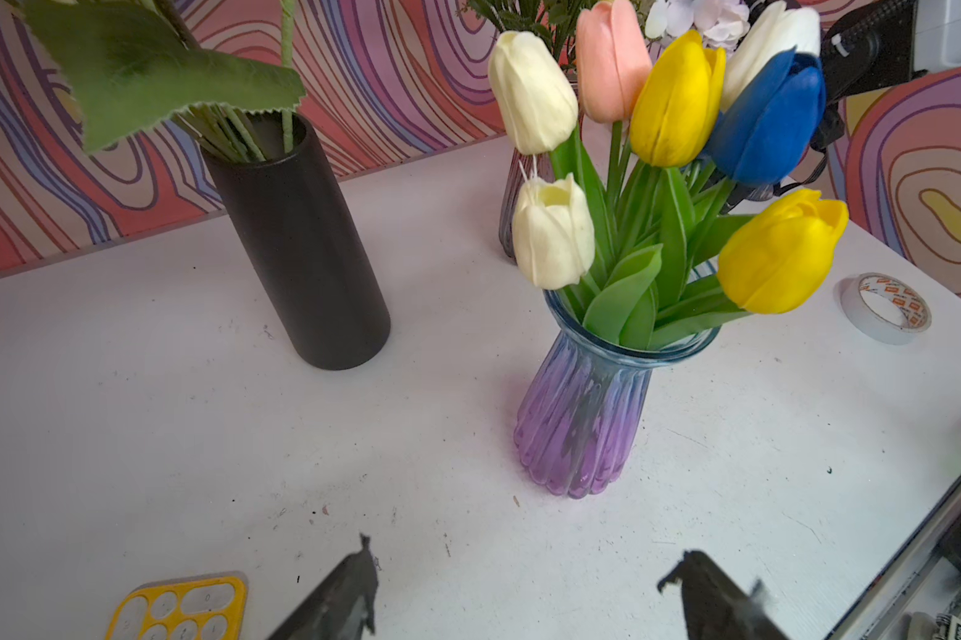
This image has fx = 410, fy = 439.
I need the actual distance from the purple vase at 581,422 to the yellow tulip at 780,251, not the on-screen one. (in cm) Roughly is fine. 17
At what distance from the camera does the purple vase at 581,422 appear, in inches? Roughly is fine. 11
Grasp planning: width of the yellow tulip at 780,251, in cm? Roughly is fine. 3
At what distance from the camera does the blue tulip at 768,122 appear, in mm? 147
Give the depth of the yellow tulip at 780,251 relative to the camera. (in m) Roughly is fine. 0.14
